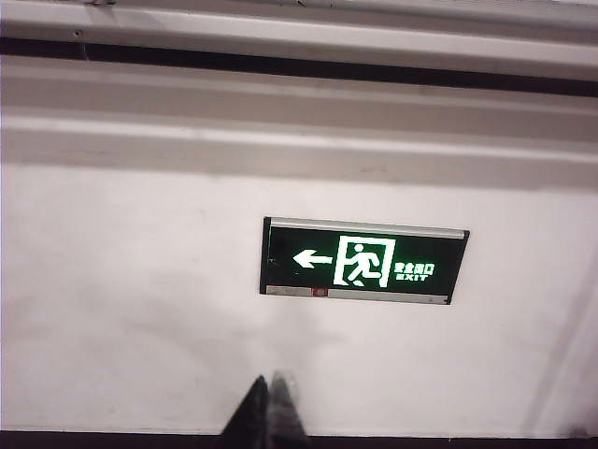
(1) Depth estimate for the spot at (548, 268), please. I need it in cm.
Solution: 53.9 cm
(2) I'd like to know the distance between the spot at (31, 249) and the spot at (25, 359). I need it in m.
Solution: 0.158 m
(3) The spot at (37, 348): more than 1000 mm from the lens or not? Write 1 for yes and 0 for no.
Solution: 0
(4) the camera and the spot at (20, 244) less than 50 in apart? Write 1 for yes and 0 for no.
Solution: 1
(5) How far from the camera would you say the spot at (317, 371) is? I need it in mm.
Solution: 585 mm
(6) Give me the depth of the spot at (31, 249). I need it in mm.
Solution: 502 mm
